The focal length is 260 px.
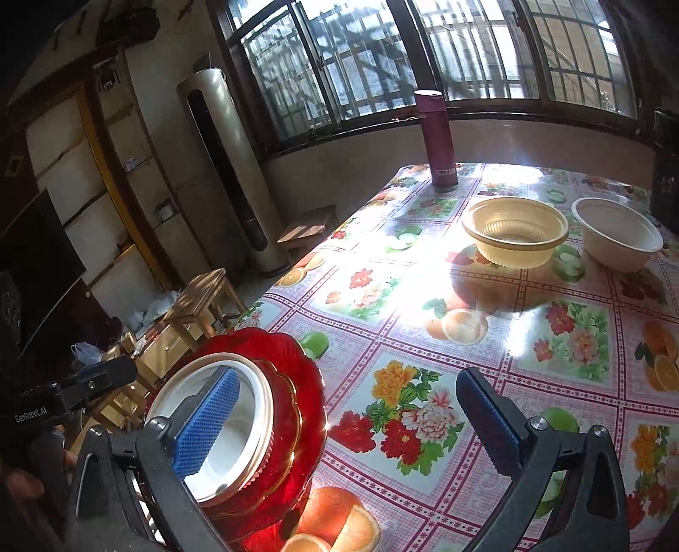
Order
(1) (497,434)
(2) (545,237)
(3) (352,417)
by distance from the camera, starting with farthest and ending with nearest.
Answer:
1. (2) (545,237)
2. (3) (352,417)
3. (1) (497,434)

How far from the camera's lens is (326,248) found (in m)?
0.413

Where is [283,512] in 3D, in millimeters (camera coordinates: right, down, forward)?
(-36, 126, 108)

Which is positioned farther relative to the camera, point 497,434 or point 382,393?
point 382,393

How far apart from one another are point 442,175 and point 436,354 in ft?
1.471

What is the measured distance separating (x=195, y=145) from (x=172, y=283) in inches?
41.15

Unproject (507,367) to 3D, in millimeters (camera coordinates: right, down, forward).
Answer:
(134, 62, 182)

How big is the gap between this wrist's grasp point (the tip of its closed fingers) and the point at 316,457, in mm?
64

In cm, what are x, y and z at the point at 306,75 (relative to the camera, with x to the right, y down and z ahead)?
(-26.5, -143.1, 127.1)

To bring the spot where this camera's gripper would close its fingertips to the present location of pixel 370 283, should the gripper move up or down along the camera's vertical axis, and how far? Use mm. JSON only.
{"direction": "up", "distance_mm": 48}

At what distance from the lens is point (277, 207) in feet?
6.740

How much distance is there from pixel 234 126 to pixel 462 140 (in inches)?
57.05

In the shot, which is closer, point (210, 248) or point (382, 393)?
point (382, 393)

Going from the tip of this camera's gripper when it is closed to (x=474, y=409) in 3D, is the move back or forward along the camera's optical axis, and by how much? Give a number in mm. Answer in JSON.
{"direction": "back", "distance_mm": 44}

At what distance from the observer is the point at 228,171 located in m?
1.529

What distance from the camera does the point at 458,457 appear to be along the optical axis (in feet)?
0.467

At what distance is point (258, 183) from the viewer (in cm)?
170.6

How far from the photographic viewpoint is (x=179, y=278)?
1670 millimetres

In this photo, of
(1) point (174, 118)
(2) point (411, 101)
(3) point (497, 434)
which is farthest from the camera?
(1) point (174, 118)

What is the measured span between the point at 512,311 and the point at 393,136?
4.316ft

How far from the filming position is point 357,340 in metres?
0.260

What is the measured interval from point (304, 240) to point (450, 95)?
1123mm

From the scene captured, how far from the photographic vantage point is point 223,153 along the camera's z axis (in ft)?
4.750

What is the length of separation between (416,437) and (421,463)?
21mm

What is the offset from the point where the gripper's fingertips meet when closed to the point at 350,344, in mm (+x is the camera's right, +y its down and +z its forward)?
(3, 15, 129)

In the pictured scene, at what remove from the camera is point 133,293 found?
143.1 cm

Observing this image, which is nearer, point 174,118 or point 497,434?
point 497,434
